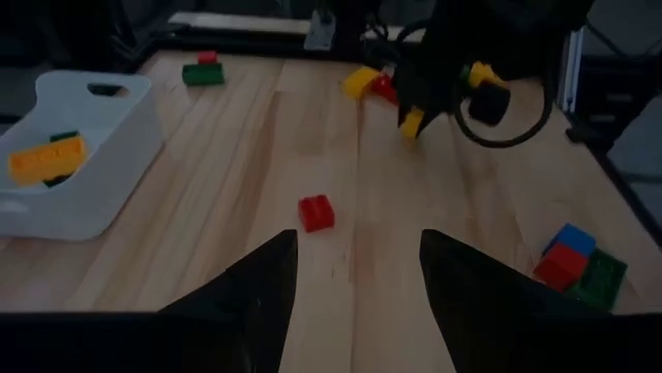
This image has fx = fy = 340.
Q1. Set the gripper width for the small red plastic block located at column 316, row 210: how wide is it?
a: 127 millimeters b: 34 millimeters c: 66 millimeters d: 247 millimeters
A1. b

